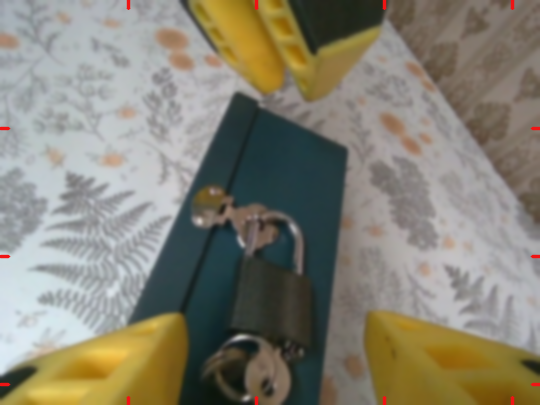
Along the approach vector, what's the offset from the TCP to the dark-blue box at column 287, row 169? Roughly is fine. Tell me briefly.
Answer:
10cm forward.
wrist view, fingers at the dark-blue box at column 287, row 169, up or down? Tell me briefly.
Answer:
Go up.
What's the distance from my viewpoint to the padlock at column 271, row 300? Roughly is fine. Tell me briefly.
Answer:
Maybe 12cm.
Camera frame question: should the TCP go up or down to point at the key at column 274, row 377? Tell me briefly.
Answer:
Move the hand down.
